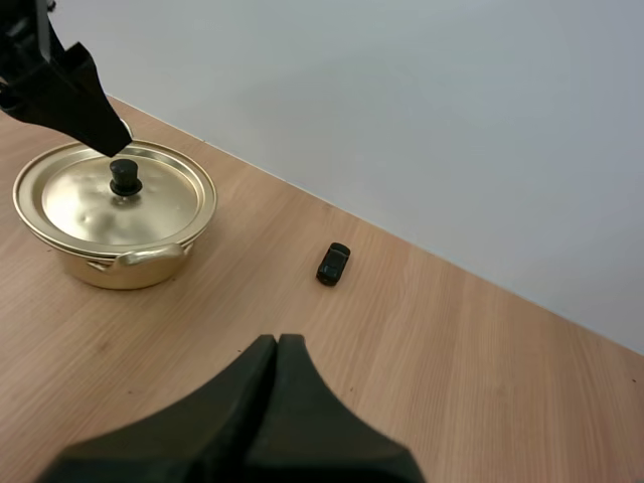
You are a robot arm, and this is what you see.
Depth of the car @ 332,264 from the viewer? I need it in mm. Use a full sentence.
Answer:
In this image, the depth of the car @ 332,264 is roughly 454 millimeters.
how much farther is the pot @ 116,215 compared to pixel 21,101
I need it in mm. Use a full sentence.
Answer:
Subtracting the depth of pixel 21,101 from that of the pot @ 116,215 gives 128 millimeters.
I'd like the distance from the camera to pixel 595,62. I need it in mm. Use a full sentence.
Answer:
Seen from the camera, pixel 595,62 lies at a depth of 357 millimeters.
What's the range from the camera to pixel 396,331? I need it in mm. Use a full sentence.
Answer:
The distance between the lens and pixel 396,331 is 438 millimeters.
